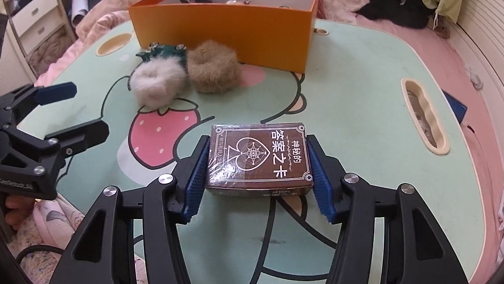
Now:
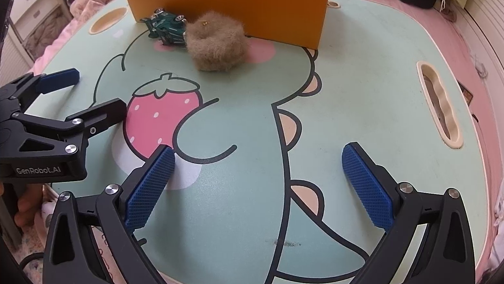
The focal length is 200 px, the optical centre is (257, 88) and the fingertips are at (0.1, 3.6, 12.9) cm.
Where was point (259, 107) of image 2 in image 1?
[249, 123]
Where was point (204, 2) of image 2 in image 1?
[204, 31]
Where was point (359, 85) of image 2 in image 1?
[342, 103]
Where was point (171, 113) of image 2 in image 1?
[172, 128]
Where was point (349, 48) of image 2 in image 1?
[334, 71]
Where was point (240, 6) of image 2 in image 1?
[235, 35]
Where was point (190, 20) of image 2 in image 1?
[190, 47]
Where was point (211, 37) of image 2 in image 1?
[208, 62]
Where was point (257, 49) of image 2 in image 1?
[249, 74]
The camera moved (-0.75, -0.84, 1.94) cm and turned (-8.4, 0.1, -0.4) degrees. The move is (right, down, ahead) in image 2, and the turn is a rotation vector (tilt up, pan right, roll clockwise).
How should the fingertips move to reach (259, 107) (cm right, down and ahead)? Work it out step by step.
In image 1: (249, 123)
Lens distortion: too large to triangulate
Depth by eye ≈ 13.8 cm
Right of the camera = (x − centre x) × depth / focal length = (259 − 257) × 13.8 / 200 = 0.1 cm
Down from the camera = (y − centre y) × depth / focal length = (107 − 88) × 13.8 / 200 = 1.3 cm
Offset = (right, down, depth) − fingertips = (0.1, 1.3, 13.8) − (0.1, 3.6, 12.9) = (0.0, -2.3, 0.9) cm
Between the fingers? no
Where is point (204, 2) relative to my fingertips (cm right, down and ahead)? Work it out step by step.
In image 1: (204, 31)
Lens distortion: small
Corrected for the turn = (204, 31) rotated by (8.4, -0.1, 0.4) degrees = (201, -3)
Shift in y = -3 − 2 = -5 px, too small to triangulate
Depth by eye ≈ 17.0 cm
Right of the camera ≈ -4.9 cm
Down from the camera ≈ -8.0 cm
Offset = (right, down, depth) − fingertips = (-4.9, -8.0, 17.0) − (0.1, 3.6, 12.9) = (-5.0, -11.6, 4.1) cm
Between the fingers? no
